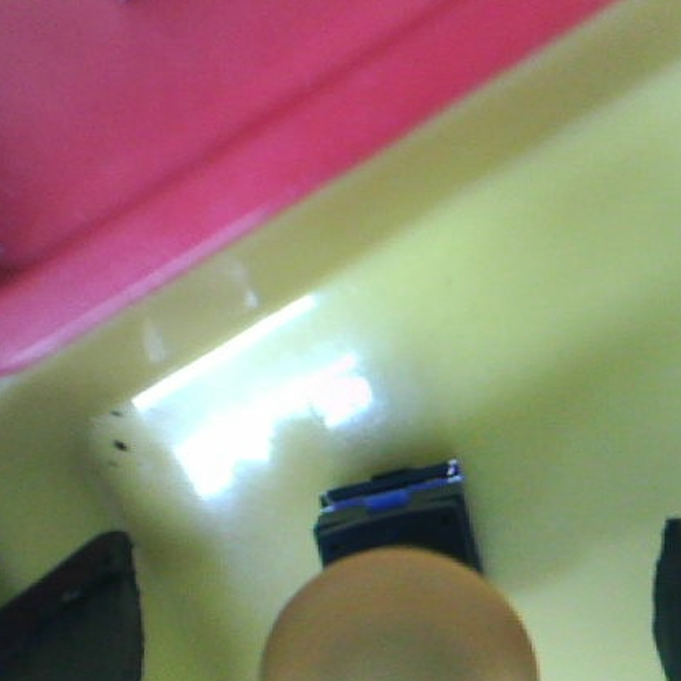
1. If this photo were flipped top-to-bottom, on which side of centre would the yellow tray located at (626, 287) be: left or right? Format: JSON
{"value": "right"}
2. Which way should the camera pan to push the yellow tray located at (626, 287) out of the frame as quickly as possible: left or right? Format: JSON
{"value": "left"}
